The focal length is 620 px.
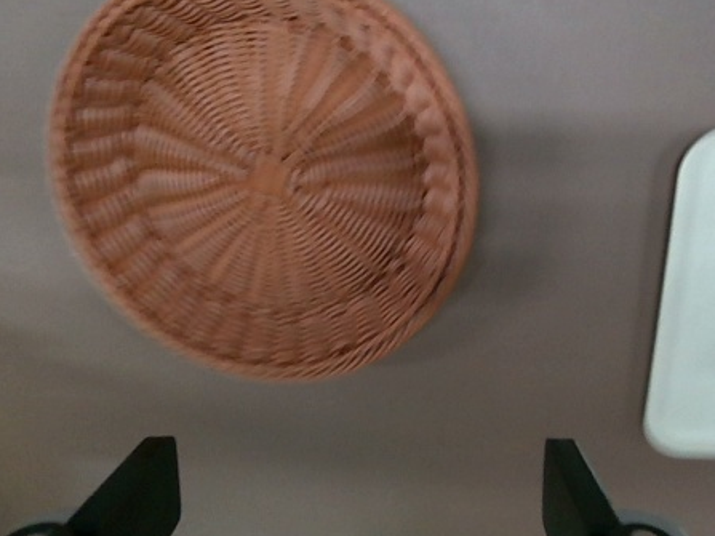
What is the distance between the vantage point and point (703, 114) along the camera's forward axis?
40.1 centimetres

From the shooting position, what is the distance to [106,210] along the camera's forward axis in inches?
18.48

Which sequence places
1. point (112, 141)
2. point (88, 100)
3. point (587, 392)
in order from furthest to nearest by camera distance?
point (587, 392) > point (112, 141) > point (88, 100)

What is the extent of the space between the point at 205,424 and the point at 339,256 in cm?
21.6

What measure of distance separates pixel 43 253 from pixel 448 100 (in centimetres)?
36.2

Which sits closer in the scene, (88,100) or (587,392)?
(88,100)

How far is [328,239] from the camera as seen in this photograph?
0.467m

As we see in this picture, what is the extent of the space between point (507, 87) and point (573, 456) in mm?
335

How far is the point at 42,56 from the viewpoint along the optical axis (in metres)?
0.468

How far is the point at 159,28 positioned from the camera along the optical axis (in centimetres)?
41.4

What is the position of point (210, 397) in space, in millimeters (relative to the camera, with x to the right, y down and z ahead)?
(-127, 113, 558)

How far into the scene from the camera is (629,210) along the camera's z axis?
0.434 m

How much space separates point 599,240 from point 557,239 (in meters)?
0.031

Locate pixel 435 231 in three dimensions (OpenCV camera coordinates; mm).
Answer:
(55, -26, 428)

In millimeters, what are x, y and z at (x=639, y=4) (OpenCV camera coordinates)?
(184, -172, 384)

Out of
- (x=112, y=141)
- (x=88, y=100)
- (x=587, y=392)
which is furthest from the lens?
(x=587, y=392)

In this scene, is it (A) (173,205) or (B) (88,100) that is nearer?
(B) (88,100)

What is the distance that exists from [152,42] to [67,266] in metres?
0.210

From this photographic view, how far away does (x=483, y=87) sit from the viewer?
1.378ft

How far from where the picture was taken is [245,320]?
1.620 ft

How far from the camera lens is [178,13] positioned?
0.407 meters

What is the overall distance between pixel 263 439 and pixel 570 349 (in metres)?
0.279

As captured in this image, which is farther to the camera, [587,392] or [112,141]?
[587,392]
